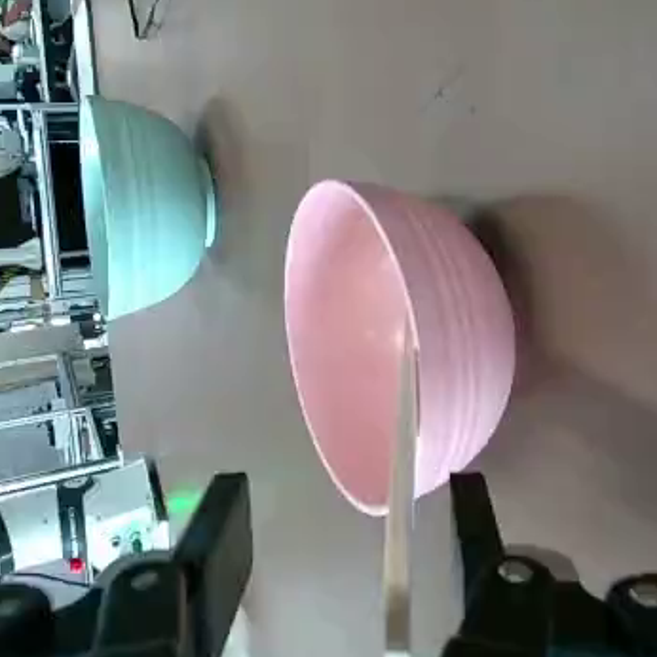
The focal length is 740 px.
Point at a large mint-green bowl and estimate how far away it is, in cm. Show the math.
Pixel: (147, 183)
Edges: (139, 107), (160, 300)
Size in pixels = sqrt((160 - 139)**2 + (300 - 107)**2) = 194 px
Real size ~ 16.3 cm
Distance = focal length * real size / size in pixels = 740 * 16.3 / 194 = 62.2 cm
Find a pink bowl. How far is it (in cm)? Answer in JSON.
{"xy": [348, 281], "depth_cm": 31.4}
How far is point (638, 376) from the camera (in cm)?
21.3
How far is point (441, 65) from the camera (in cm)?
29.4
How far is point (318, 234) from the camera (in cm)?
29.8
